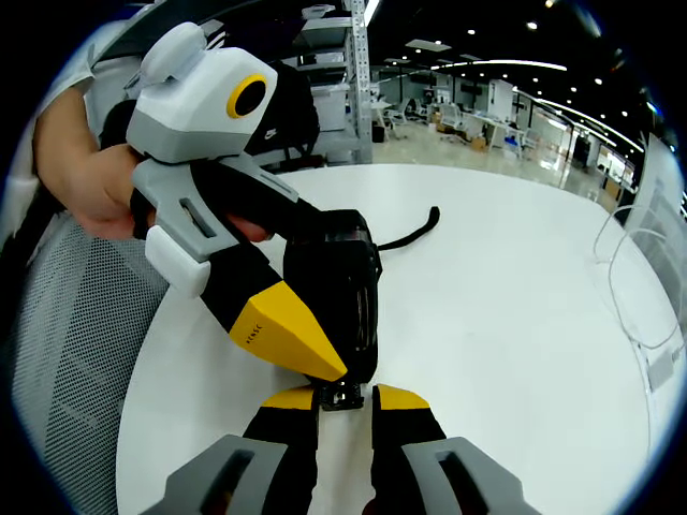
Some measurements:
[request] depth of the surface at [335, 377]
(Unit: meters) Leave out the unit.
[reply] 0.091
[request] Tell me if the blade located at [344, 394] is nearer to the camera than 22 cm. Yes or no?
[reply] Yes
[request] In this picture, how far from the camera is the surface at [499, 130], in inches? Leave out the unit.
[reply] 116.4
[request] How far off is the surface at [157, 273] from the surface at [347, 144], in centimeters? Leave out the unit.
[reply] 89.1
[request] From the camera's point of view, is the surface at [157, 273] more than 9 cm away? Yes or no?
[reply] Yes
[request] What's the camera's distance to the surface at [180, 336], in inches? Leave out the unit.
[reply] 6.7
